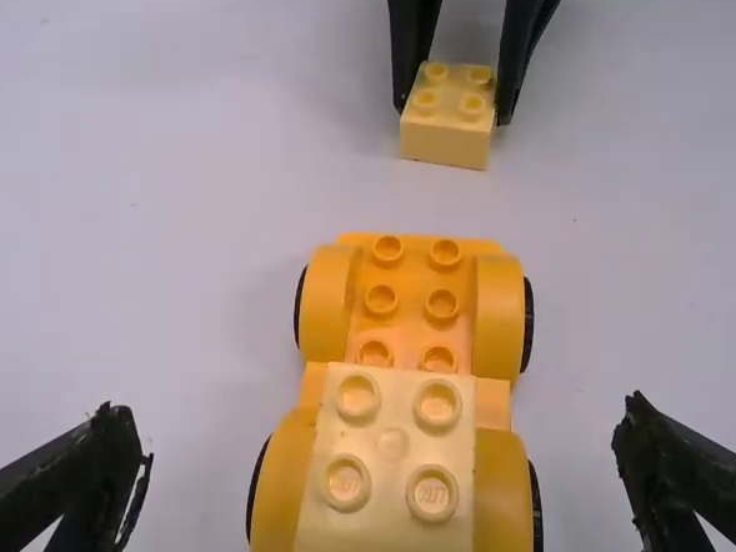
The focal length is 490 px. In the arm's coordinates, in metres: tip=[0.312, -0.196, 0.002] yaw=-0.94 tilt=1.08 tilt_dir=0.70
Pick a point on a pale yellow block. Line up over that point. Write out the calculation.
Pale yellow block: pixel (392, 446)
Going straight down, the gripper lands at: (374, 436)
Error right in the image ≈ 0.003 m
Error up in the image ≈ -0.002 m
Image right, in the arm's axes = (cos(yaw), sin(yaw)) = (cos(-0.94), sin(-0.94)) = (0.590, -0.808)
Image up, in the arm's axes = (-sin(yaw), cos(yaw)) = (0.808, 0.590)
Move = error right * image right + error up * image up = 0.003 * (0.590, -0.808) + (-0.002) * (0.808, 0.590) = (0.000, -0.004) m
New position = tip + move = (0.312, -0.196) + (0.000, -0.004) = (0.312, -0.200) m
Length of the move = sqrt(0.000^2 + (-0.004)^2) = 0.004 m
Lined up to begin with (within 0.02 m)? 0.004 < 0.02, so yes
